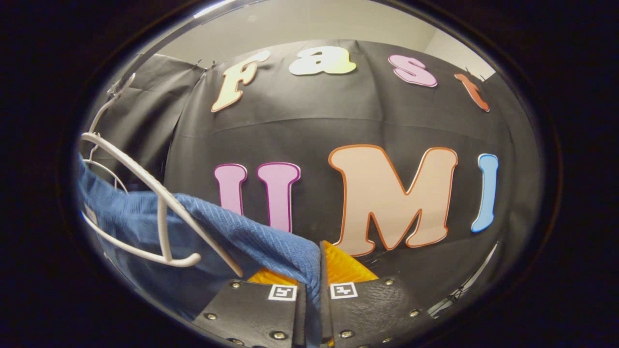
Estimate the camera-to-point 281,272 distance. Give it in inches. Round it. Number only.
3
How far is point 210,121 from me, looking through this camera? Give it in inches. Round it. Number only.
18
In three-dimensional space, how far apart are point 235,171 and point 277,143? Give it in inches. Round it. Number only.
6
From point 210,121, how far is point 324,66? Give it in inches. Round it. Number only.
19
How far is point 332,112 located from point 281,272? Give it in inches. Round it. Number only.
15
